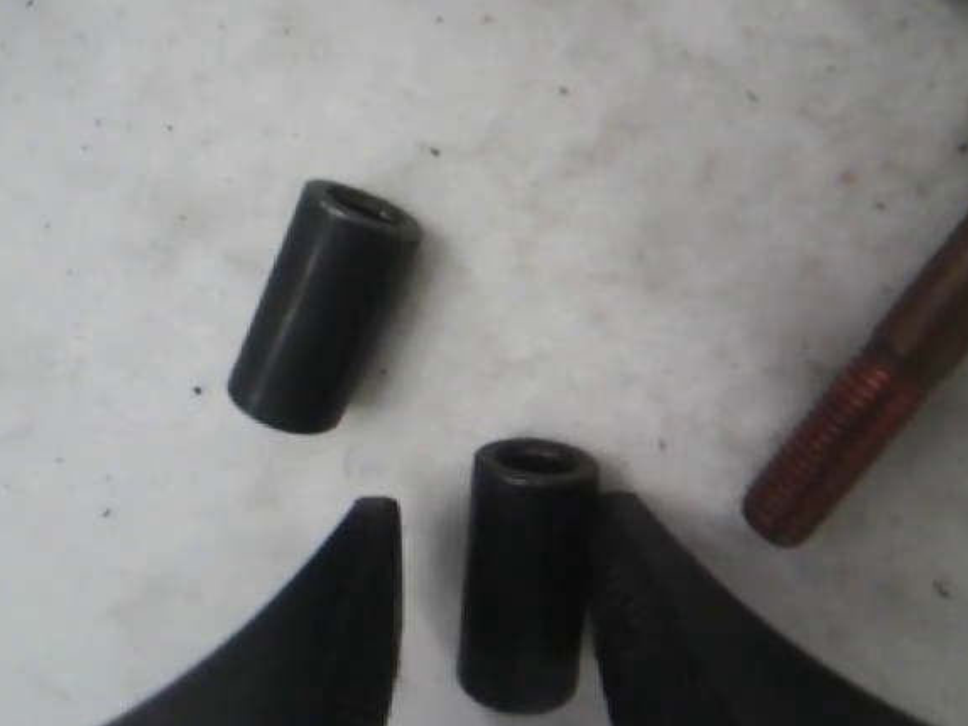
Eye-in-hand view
Does the short black cylindrical metal sleeve seen at [350, 245] measure less than 3 centimetres from side to side? Return a boolean.
True
I'm curious how long the short black cylindrical metal sleeve seen at [350, 245] is. Answer in cm. Reply in plain English.
About 3.6 centimetres.
I want to know how far the short black cylindrical metal sleeve seen at [350, 245] is from the camera. Answer in cm. Reply in plain English.
10.9 centimetres.
